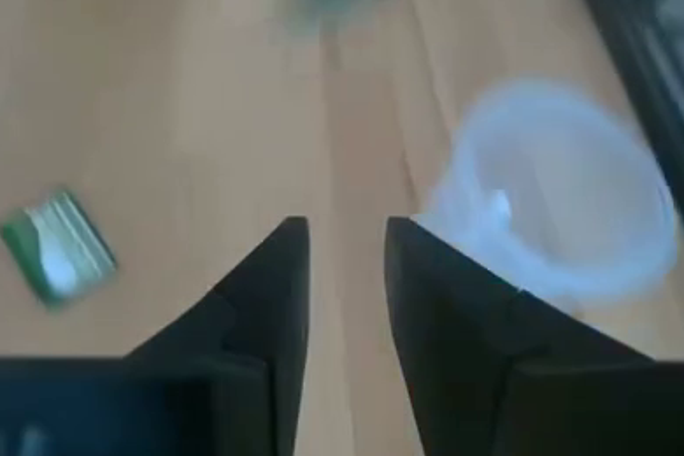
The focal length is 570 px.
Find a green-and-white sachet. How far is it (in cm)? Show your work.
Position in the image: (58, 248)
Endpoints: (20, 270), (94, 228)
Size in the image = √((94 − 20)² + (270 − 228)²) = 85 px
Physical size ≈ 3.9 cm
Distance = focal length × physical size ÷ size in the image = 570 × 3.9 ÷ 85 = 26.2 cm
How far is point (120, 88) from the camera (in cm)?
33.8
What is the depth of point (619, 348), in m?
0.062
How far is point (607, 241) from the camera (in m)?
0.271
